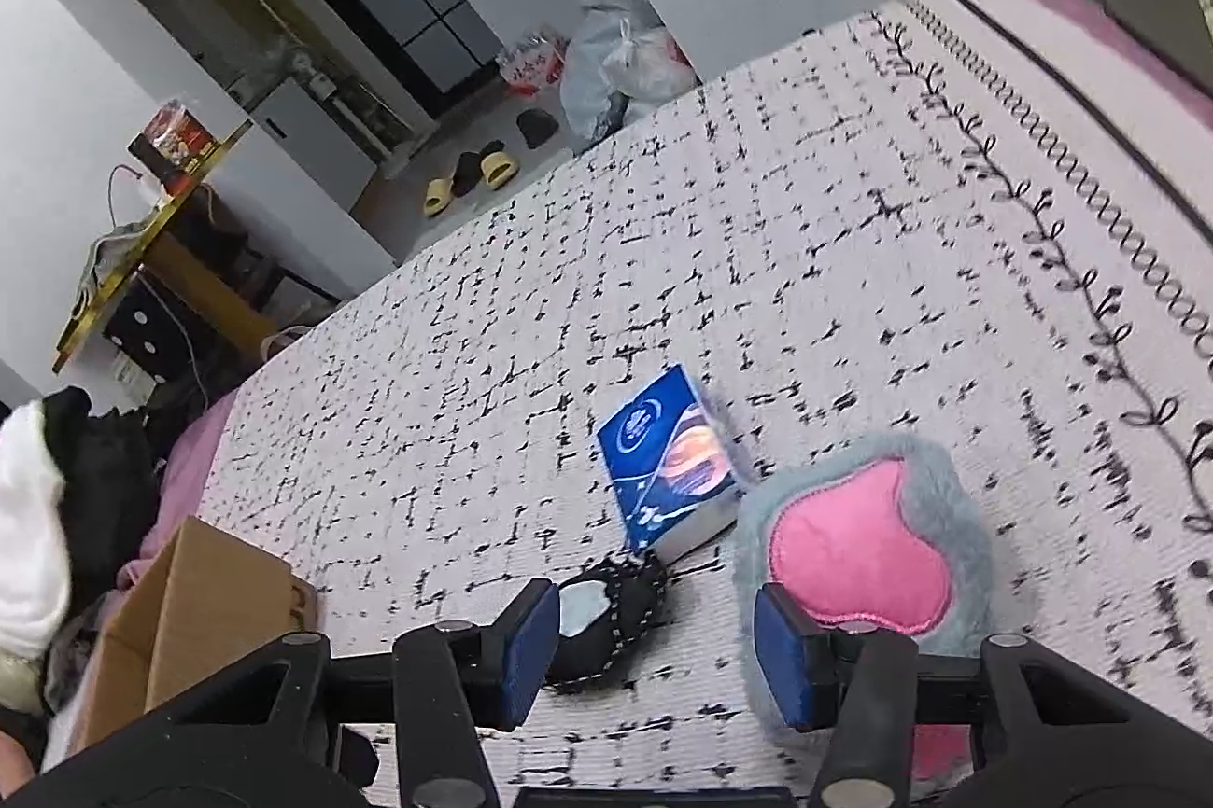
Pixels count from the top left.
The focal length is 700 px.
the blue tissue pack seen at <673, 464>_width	51 millimeters
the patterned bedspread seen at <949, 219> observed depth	291 millimeters
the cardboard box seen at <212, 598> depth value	298 millimeters
